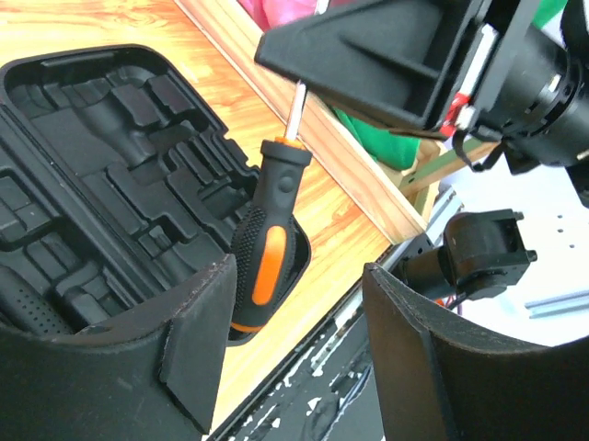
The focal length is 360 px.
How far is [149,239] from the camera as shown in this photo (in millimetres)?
273

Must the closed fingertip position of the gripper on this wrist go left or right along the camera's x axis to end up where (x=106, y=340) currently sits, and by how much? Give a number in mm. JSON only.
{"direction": "left", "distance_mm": 34}

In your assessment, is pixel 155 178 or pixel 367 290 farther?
pixel 155 178

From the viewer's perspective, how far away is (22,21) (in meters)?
0.288

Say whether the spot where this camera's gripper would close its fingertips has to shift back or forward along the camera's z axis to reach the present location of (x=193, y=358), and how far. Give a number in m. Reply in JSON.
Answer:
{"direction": "back", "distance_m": 0.056}

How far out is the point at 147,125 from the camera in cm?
29.6

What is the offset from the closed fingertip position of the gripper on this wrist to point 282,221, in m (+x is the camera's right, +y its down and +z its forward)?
(-0.007, -0.019, 0.018)

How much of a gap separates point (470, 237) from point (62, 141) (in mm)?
383

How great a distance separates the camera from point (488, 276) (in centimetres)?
37.1

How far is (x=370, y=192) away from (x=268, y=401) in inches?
10.86

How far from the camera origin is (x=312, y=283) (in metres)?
0.378

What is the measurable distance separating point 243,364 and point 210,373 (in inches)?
7.78

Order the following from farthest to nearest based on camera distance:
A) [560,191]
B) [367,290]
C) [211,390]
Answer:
[560,191] → [367,290] → [211,390]

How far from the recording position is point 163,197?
278 mm

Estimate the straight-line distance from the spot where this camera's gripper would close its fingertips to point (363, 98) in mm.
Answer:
80

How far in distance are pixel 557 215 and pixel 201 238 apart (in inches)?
13.60

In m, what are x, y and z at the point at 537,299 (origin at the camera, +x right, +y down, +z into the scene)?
(0.458, 0.145, 0.684)

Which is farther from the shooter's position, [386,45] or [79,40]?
[79,40]

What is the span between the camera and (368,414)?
351 millimetres

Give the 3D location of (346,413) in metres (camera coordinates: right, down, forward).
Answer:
(0.044, 0.179, 0.336)

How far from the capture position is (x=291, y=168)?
0.165 metres

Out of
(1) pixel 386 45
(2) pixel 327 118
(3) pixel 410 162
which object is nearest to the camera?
(1) pixel 386 45

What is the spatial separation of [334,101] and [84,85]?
9.15 inches

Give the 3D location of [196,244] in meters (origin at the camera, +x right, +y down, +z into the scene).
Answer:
(-0.083, 0.017, 0.288)

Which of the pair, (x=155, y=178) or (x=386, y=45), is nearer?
(x=386, y=45)

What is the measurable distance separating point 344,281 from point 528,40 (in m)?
0.290

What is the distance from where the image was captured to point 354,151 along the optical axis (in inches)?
17.11
